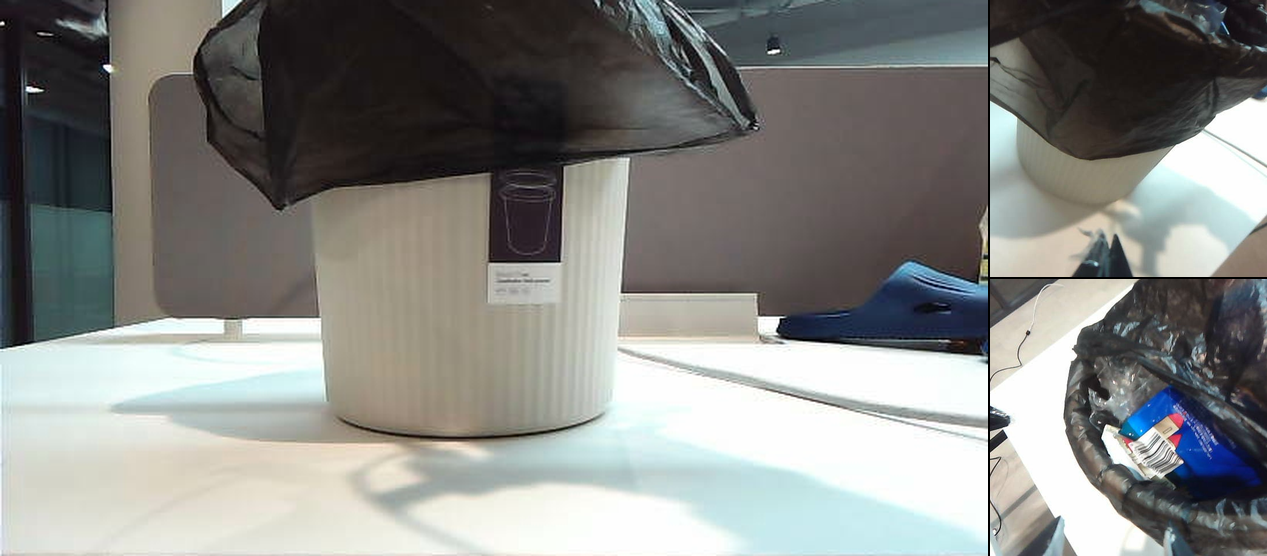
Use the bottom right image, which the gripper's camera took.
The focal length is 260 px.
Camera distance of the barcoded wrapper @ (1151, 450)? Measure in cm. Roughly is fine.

Approx. 19 cm.

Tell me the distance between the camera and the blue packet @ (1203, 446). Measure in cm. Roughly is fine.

Approx. 18 cm.

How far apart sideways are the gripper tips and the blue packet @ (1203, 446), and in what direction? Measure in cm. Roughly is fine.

Right: 5 cm.

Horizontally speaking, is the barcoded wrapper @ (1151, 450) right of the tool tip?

Yes.

